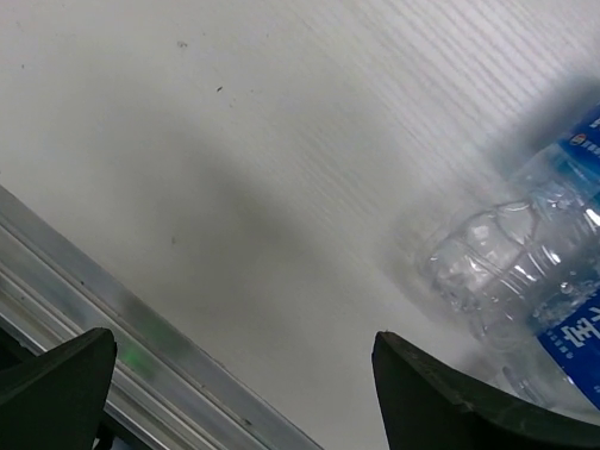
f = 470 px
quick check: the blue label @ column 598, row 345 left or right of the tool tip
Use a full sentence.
Relative to the gripper, the blue label @ column 598, row 345 is on the right.
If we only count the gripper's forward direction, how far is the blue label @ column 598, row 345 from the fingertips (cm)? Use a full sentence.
The remaining forward travel before the fingers are even with the blue label @ column 598, row 345 is 3.0 centimetres.
